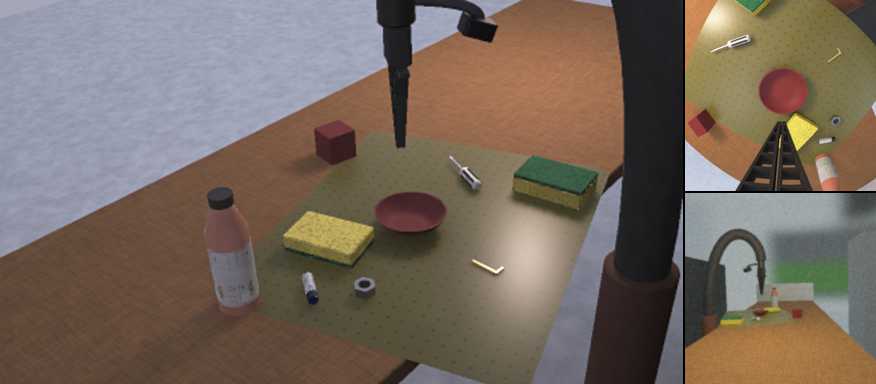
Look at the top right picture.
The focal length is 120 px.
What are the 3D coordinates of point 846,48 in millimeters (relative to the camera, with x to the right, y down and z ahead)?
(153, -112, 249)

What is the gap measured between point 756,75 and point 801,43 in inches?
4.89

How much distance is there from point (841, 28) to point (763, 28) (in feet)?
0.582

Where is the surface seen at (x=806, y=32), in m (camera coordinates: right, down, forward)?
(0.054, -0.137, 0.243)

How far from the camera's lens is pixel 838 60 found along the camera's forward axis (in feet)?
0.853

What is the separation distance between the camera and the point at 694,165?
1.639 meters

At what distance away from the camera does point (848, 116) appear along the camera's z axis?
0.308 meters

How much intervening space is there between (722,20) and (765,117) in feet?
0.877

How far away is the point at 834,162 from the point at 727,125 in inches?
15.16

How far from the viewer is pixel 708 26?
24.0 centimetres

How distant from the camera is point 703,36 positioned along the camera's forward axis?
0.813ft

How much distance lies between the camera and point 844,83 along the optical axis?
27.8 centimetres

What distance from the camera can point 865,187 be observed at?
456mm

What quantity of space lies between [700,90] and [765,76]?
19.9cm

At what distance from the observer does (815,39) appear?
0.247 m

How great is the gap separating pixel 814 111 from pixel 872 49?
228mm

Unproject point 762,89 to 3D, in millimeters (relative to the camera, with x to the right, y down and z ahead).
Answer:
(-39, -13, 272)

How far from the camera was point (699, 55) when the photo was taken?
26.4 centimetres
